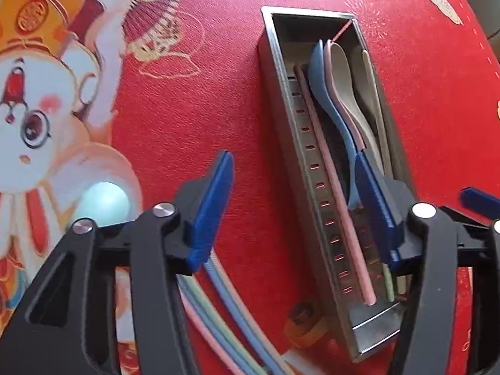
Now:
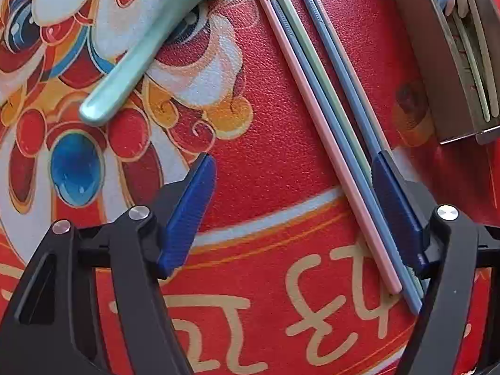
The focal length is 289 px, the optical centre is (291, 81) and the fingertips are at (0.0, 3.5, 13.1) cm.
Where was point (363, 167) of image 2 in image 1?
[259, 374]
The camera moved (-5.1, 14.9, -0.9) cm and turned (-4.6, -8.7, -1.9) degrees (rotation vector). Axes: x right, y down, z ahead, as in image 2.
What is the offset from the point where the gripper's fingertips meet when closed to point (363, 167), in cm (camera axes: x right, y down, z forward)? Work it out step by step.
Same point in image 1: (259, 374)
Lens distortion: too large to triangulate
Depth ≈ 15.2 cm
Right of the camera ≈ 4.0 cm
Down from the camera ≈ 4.8 cm
Offset = (right, down, depth) - fingertips = (4.0, 4.8, 15.2) - (0.0, 3.5, 13.1) = (4.0, 1.3, 2.1) cm
If I closed now, would that point be between the fingertips? no
